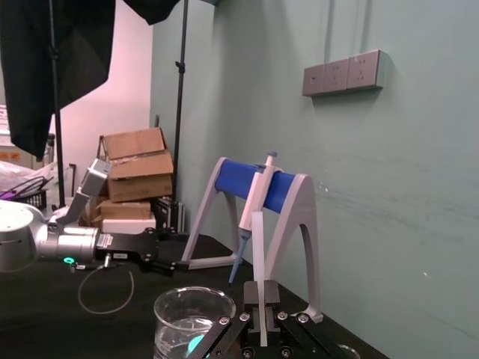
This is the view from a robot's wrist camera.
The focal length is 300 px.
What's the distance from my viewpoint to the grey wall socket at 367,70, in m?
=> 0.735 m
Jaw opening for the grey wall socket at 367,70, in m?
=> 0.089 m
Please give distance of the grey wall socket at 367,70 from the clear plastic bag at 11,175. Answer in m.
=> 1.372 m
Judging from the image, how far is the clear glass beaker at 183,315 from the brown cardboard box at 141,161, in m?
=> 1.581 m
